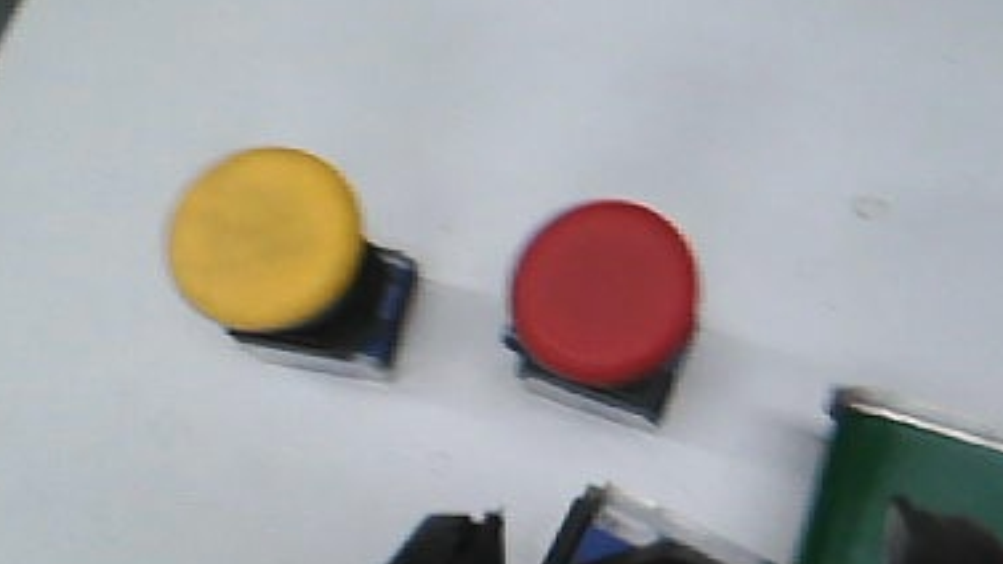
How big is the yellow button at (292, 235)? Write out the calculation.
Real size ~ 3.8 cm
Opposite edges: (168, 253), (360, 226)
Apparent size = sqrt((360 - 168)**2 + (253 - 226)**2) = 194 px
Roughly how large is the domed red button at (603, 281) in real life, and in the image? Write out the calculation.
Real size ~ 3.8 cm
Opposite edges: (603, 200), (603, 387)
Apparent size = 387 - 200 = 187 px
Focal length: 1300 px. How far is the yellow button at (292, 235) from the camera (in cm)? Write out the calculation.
Depth = focal length * real size / apparent size = 1300 * 3.8 / 194 = 25.5 cm
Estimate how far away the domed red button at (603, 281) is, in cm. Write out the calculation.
Depth = focal length * real size / apparent size = 1300 * 3.8 / 187 = 26.4 cm
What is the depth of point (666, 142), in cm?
34.8
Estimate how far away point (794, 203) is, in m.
0.344
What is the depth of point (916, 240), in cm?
34.2
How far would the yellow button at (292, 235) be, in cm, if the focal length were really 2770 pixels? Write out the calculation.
Depth = focal length * real size / apparent size = 2770 * 3.8 / 194 = 54.3 cm
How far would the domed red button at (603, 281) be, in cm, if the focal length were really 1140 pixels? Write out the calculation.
Depth = focal length * real size / apparent size = 1140 * 3.8 / 187 = 23.2 cm
